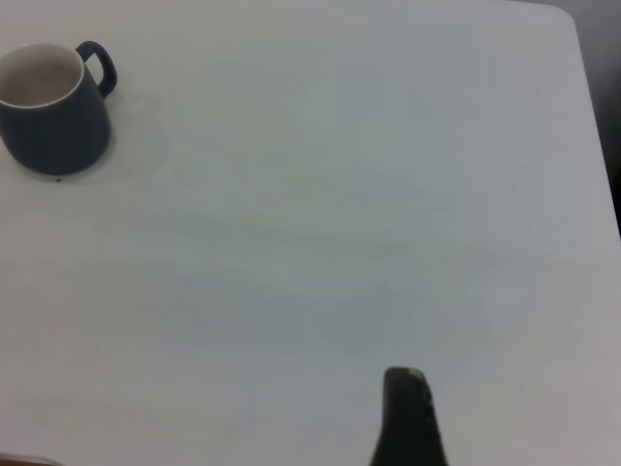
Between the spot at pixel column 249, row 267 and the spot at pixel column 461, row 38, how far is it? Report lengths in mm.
374
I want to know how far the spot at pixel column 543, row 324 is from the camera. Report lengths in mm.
526
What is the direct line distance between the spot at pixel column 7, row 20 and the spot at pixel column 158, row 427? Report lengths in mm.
492
